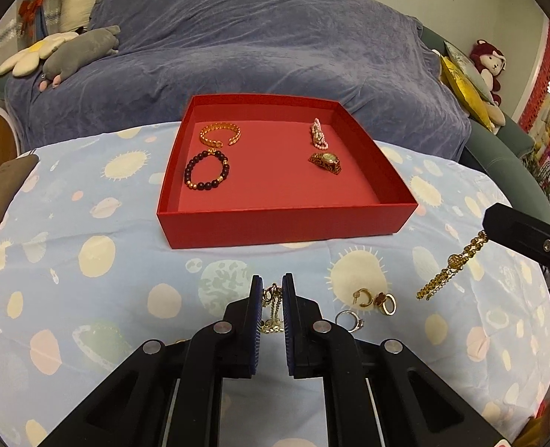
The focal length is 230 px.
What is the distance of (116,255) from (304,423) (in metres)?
0.213

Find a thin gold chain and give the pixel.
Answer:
(274, 319)

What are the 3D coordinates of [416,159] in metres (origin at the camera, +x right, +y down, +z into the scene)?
(0.276, -0.126, 0.377)

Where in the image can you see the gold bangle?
(220, 133)

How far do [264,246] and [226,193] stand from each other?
0.077 metres

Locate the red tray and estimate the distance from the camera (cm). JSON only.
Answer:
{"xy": [281, 227], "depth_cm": 19.2}

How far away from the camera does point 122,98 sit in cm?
57.4

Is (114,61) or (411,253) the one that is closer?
(411,253)

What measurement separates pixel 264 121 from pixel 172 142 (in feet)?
0.491

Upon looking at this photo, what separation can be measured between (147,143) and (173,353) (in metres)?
0.313

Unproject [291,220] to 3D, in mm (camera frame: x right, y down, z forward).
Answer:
(13, -2, 187)

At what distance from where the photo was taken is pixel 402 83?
2.582 feet

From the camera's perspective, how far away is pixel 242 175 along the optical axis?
26.7 centimetres

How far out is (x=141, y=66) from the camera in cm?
56.4

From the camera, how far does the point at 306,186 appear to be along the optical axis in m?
0.269

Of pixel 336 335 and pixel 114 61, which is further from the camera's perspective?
pixel 114 61

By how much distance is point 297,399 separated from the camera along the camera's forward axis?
132mm

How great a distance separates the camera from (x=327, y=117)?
363 mm

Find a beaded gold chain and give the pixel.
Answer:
(450,270)

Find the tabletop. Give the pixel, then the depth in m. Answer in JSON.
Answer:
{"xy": [98, 274], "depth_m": 0.162}

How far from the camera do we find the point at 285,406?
127mm

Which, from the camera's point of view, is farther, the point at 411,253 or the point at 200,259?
the point at 411,253

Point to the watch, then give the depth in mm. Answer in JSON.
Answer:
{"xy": [325, 161], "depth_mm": 281}
